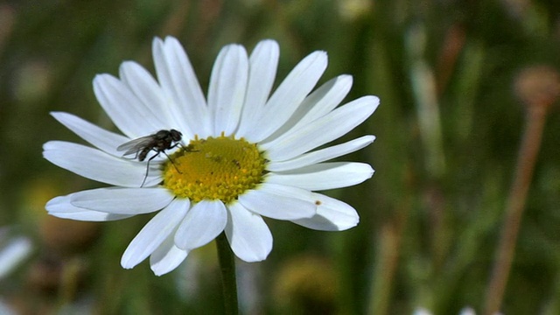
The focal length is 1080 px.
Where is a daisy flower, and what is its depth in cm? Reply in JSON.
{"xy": [216, 152], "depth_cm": 12.9}
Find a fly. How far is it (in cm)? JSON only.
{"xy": [150, 145], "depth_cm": 13.1}
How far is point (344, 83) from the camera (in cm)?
12.7
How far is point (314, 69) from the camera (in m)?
0.130
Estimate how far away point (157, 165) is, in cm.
13.4
